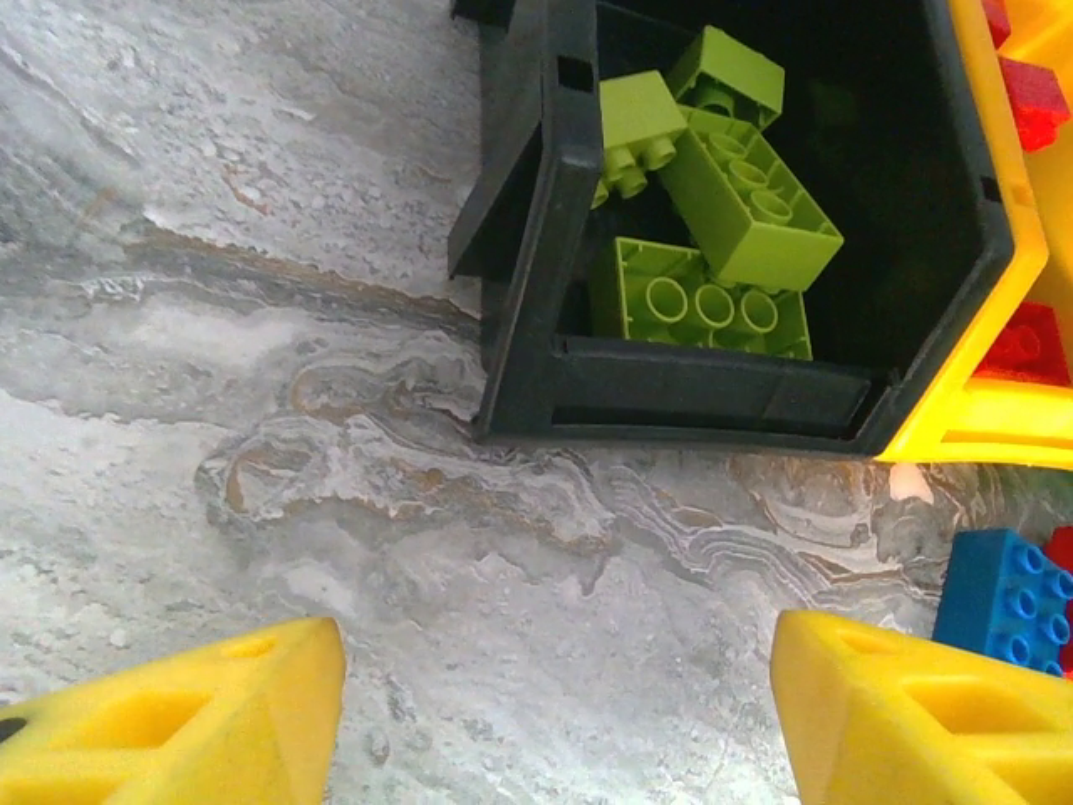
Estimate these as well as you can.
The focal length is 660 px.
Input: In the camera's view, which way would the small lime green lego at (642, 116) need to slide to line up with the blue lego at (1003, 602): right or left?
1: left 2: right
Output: 2
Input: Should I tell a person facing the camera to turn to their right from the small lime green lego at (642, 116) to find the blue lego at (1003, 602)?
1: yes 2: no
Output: 2
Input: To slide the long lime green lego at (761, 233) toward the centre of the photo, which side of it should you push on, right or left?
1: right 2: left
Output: 1
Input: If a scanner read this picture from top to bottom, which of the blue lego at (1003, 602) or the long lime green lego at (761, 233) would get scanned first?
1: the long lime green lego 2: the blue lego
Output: 1
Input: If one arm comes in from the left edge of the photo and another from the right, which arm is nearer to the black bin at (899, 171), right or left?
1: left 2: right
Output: 2
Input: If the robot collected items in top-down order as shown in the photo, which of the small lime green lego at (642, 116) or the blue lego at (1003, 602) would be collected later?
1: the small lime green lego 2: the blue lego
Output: 2
